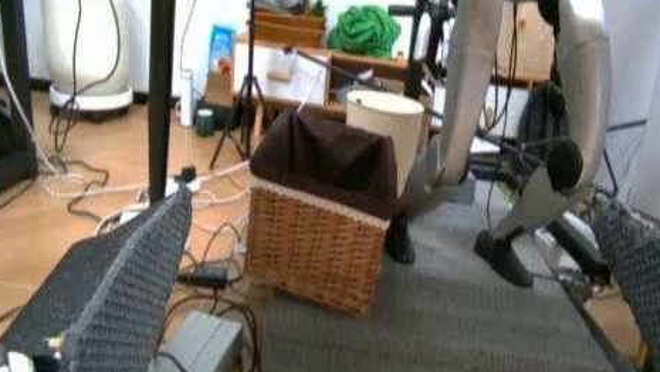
Operator: I'm curious how long the wicker basket is. I need it in inches. Format: JSON
Robot: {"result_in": 11.4}
